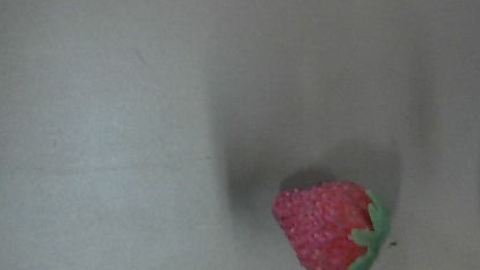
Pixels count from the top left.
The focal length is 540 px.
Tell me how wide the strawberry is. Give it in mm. 37 mm
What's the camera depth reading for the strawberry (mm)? 162 mm
